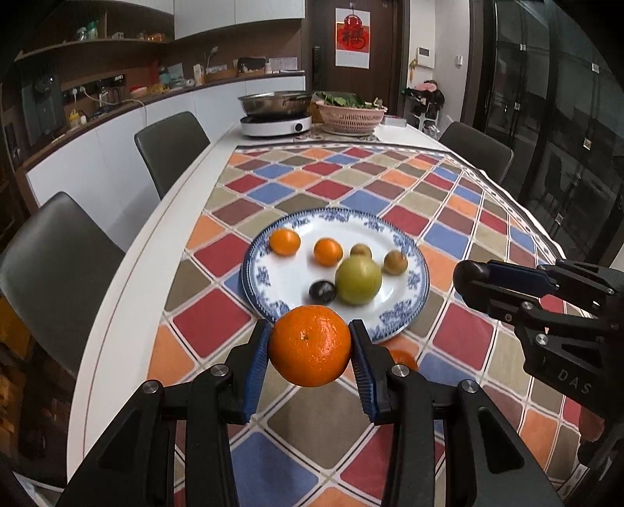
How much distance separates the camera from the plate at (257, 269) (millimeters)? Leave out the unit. 270
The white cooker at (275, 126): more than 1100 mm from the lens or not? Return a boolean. false
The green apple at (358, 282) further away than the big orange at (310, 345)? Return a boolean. true
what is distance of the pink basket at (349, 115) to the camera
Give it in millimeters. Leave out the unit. 630
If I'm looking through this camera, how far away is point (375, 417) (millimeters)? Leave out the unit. 62
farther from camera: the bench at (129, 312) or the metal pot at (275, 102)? metal pot
